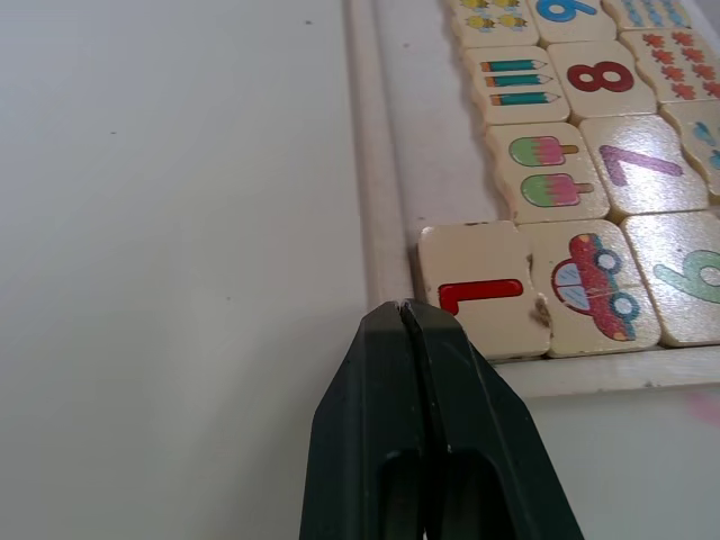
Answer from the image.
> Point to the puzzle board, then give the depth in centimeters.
(380, 135), 13 cm
